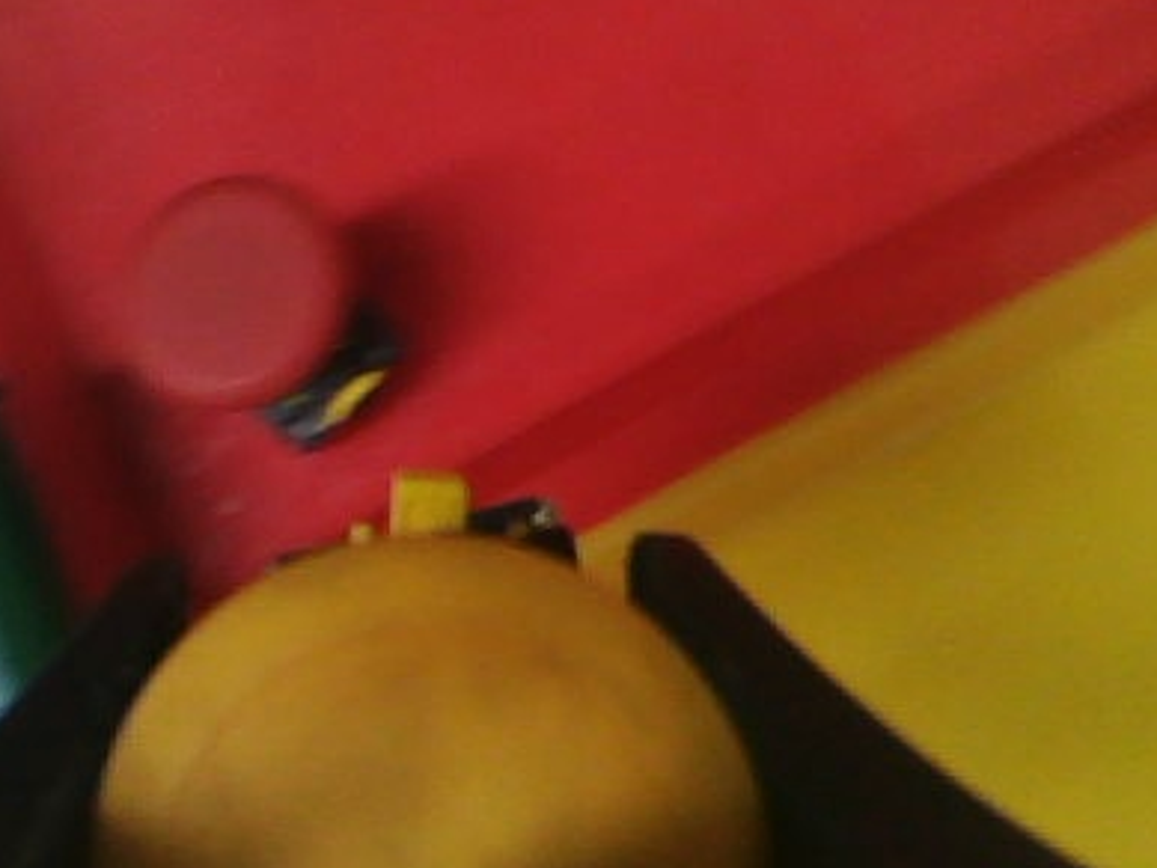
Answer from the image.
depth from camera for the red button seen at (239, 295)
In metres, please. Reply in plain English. The red button seen at (239, 295) lies at roughly 0.234 metres from the camera.
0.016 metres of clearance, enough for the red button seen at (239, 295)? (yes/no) no
